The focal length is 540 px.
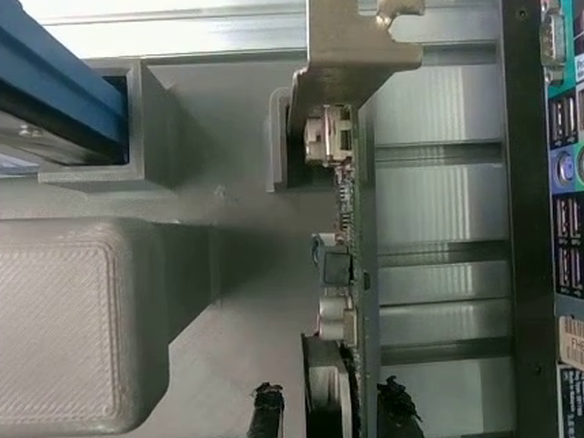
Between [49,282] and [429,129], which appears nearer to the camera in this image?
[49,282]

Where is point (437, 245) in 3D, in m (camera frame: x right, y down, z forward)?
(0.059, 0.011, 0.214)

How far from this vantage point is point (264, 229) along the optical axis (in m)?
0.209

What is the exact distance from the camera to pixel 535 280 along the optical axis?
19.5 centimetres

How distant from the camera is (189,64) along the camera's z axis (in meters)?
0.215

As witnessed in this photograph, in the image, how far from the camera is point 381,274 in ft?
0.705

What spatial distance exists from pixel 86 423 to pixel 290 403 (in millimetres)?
151

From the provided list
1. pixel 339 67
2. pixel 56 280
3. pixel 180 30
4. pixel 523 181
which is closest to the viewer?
pixel 56 280

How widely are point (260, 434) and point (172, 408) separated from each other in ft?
0.338

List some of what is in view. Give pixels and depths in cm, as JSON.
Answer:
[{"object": "gpu", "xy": [343, 255], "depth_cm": 13.9}]

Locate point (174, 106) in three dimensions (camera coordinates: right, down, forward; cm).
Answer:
(-4.4, -4.3, 20.7)

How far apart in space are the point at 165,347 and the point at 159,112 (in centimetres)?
12.6

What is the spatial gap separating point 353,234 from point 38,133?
0.079 metres

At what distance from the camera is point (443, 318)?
214 millimetres

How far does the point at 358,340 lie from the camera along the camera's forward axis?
0.132m

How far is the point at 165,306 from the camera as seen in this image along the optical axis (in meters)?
0.081

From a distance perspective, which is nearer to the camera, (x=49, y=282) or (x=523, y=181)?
(x=49, y=282)

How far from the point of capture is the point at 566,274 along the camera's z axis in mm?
185
